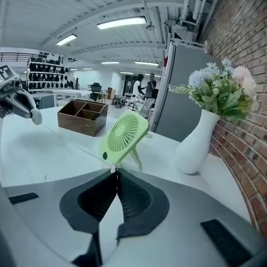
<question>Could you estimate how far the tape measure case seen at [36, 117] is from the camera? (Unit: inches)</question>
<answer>Looks like 6.4 inches.</answer>
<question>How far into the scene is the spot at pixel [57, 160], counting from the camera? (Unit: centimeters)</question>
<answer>The depth is 19.0 centimeters.</answer>
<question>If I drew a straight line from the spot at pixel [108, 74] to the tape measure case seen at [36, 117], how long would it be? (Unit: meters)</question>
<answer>~4.741 meters</answer>
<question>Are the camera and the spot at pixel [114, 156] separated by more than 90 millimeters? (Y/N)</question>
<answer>Y.</answer>
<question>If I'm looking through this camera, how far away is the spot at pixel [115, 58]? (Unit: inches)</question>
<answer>The depth is 139.1 inches.</answer>
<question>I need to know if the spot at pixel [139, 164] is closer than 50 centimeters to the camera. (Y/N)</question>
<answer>Y.</answer>
